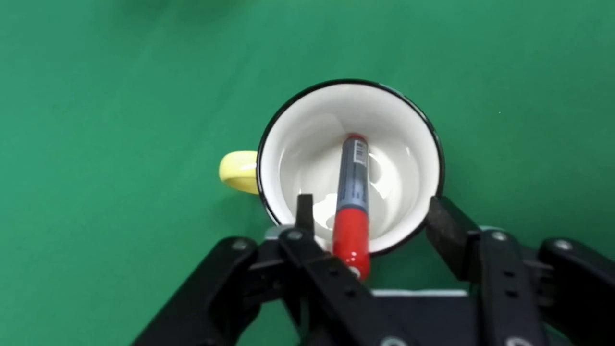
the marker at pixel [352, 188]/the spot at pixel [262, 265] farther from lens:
The marker at pixel [352, 188]
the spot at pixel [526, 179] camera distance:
0.249 m
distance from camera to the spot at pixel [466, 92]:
0.269 m
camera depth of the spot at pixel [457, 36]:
0.280 m
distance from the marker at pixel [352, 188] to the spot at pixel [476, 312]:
0.102 m
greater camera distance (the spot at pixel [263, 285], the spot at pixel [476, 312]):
The spot at pixel [263, 285]
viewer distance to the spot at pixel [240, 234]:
0.263 m
